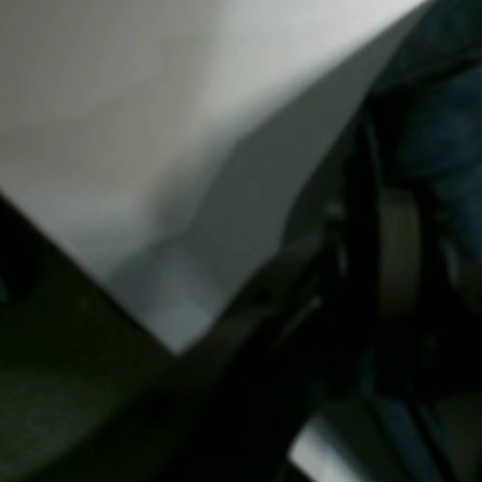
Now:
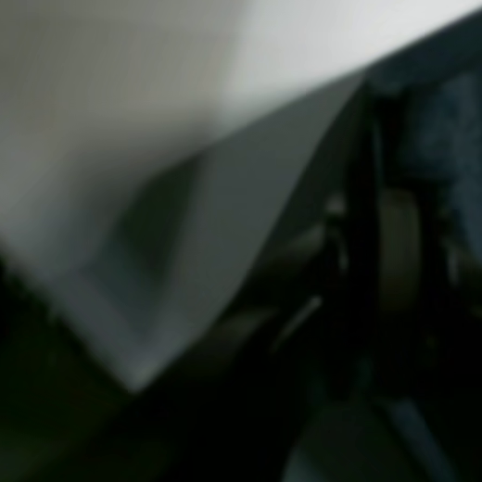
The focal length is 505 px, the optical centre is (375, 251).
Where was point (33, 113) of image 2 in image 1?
out of view
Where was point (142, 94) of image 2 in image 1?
out of view
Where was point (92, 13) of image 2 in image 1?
out of view
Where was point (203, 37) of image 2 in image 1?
out of view
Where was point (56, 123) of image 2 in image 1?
out of view
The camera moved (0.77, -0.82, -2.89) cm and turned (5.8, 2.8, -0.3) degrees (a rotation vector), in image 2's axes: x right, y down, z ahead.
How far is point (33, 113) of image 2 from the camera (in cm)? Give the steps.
Match in image 1: out of view, so can't triangulate
Depth ≈ 12.8 cm
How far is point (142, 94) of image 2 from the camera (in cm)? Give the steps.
Match in image 1: out of view, so can't triangulate
Depth ≈ 13.8 cm
